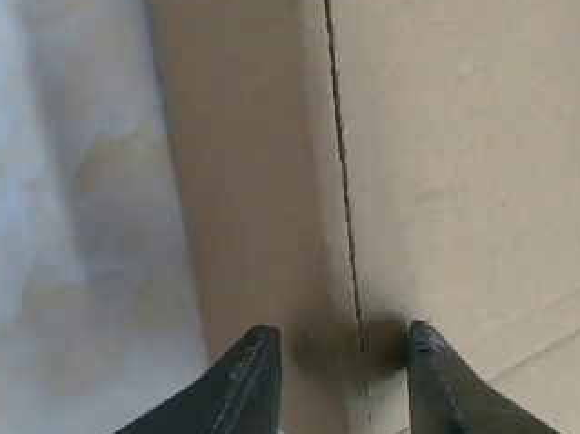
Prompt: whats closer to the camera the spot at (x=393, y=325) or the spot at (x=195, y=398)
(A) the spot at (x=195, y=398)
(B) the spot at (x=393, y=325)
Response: A

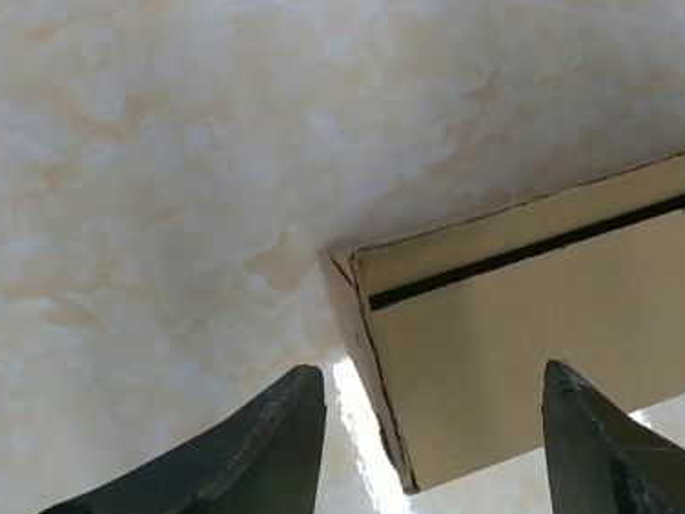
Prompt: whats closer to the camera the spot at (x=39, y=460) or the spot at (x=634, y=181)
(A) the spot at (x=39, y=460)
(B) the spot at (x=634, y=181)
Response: B

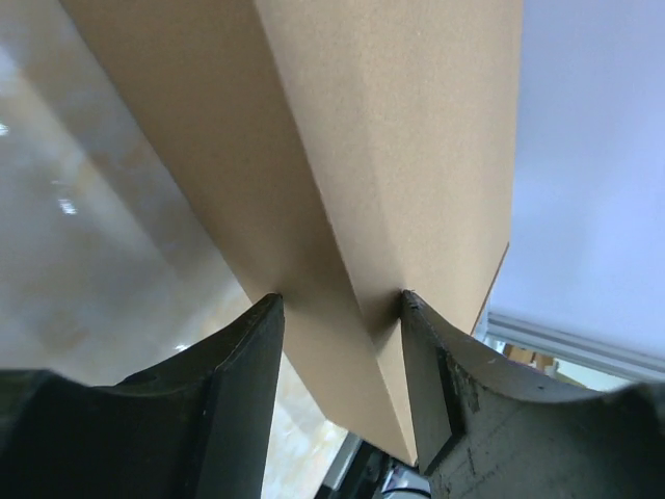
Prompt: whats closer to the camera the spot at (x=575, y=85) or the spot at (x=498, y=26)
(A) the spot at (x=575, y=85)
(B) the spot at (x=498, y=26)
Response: B

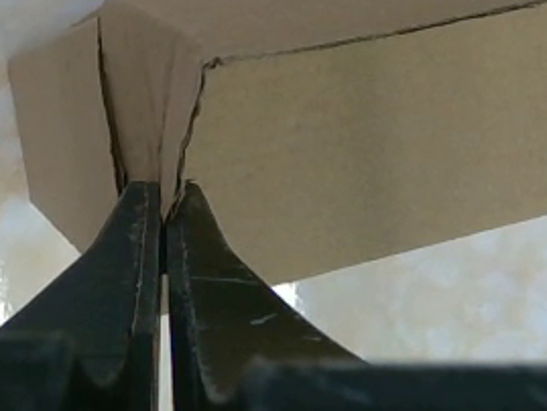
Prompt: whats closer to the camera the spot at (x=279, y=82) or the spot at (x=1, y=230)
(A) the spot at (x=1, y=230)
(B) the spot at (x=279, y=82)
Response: B

